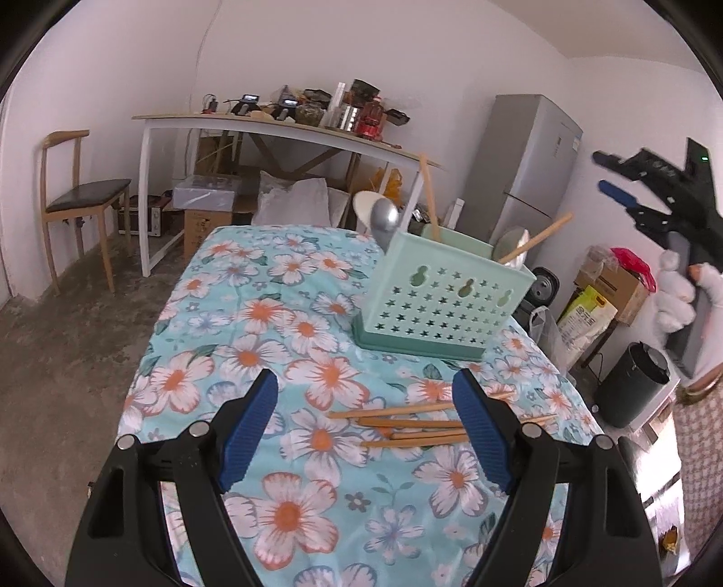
Say whether the grey fridge at (x=529, y=172) sits closer to the lens than the floral tablecloth at (x=289, y=325) does. Reply YES or NO. Answer: NO
For this image, determine the depth of the metal spoon at (x=385, y=216). Report lengths in cm. Answer: Maybe 26cm.
Let me know whether the mint-green perforated utensil holder at (x=443, y=303) is farther from the camera than 10cm. Reply YES or NO. Answer: YES
I need to know: is the white spoon at (x=364, y=203) over 14cm from the camera? Reply YES or NO. Answer: YES
Which of the two, the spot at (x=472, y=159) or the white table at (x=289, y=129), is further from the camera? Answer: The spot at (x=472, y=159) is further.
What distance separates the white table at (x=289, y=129) from the grey fridge at (x=529, y=172) (cm)? Answer: ~172cm
Range to the spot at (x=420, y=161) (cm)? Answer: 27cm or so.
